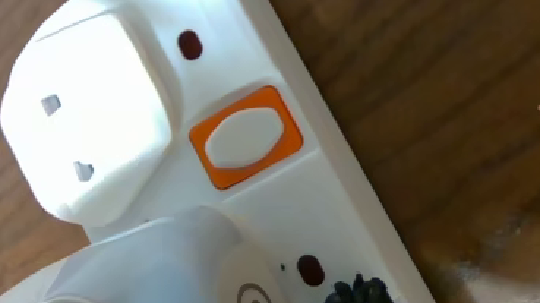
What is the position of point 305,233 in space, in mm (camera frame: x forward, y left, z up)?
(100, -8, -17)

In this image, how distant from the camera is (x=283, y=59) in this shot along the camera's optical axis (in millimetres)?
109

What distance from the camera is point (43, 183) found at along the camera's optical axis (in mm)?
124

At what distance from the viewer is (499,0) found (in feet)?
0.322

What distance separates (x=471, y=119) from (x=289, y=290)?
5.6 centimetres

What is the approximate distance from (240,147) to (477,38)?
58 mm

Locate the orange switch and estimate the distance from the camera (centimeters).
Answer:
[246, 136], 10.4 centimeters

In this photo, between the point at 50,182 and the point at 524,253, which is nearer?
the point at 524,253

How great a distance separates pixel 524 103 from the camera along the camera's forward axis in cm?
9.8

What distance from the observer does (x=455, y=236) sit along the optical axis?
108 millimetres

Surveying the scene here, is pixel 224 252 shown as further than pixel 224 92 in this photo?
No

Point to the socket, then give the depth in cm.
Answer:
(354, 214), 9.9 cm

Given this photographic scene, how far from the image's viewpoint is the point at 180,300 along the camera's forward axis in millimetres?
75

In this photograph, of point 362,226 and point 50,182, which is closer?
point 362,226

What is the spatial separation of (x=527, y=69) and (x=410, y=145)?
31 millimetres

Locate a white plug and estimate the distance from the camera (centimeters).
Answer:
(91,117), 11.5 centimeters

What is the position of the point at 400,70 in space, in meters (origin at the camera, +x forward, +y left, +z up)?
(0.110, -0.031, 0.019)

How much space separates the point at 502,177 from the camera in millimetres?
102

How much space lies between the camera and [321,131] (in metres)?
0.106
